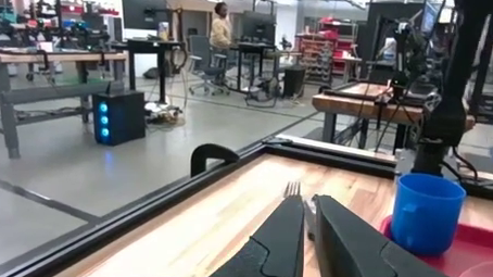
How far in the gripper's pointing direction does the blue cup lie beyond the fingertips (centimetres)?

about 29.9 cm

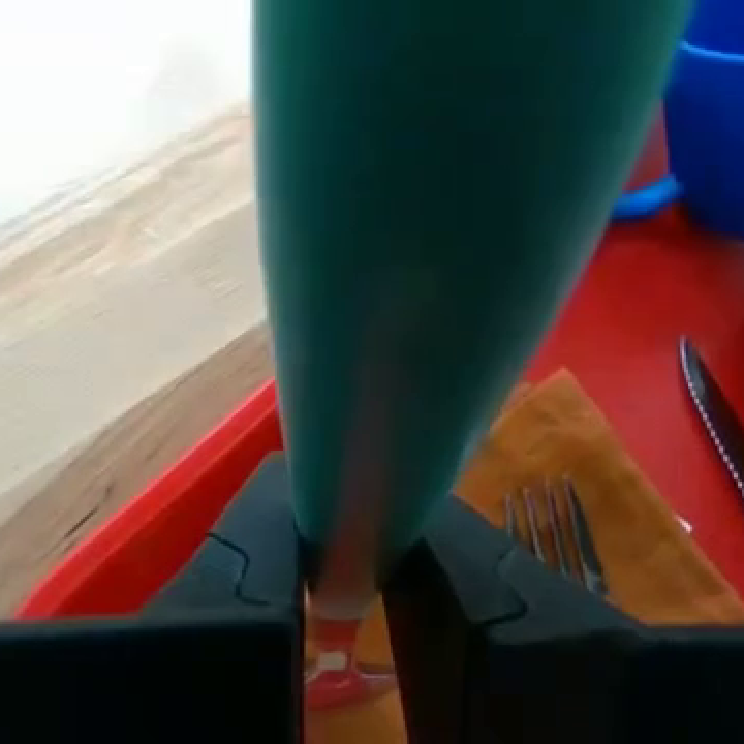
How far in the gripper's pointing direction does the brown napkin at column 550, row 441 lie beyond the fingertips (centimetres)?

about 8.1 cm

